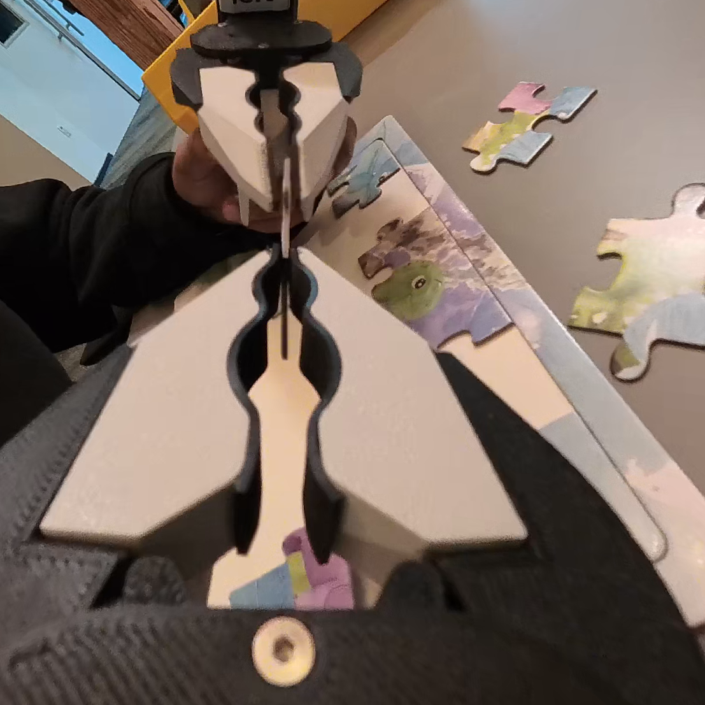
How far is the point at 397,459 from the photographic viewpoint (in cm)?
7.8

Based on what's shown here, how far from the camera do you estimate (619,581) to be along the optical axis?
6.8 centimetres

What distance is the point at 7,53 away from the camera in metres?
3.57

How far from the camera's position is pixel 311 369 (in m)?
0.11

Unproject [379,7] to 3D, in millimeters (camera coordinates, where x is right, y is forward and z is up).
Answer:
(21, 432, 311)

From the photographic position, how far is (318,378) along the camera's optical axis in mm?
107

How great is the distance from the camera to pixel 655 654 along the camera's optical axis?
0.204 ft

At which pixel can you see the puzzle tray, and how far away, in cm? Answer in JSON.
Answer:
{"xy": [602, 406], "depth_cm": 17.6}

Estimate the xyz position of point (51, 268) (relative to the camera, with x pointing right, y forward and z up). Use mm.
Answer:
(-275, 424, 78)

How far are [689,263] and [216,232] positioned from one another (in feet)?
0.90

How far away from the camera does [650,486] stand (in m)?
0.16

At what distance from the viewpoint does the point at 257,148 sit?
177mm
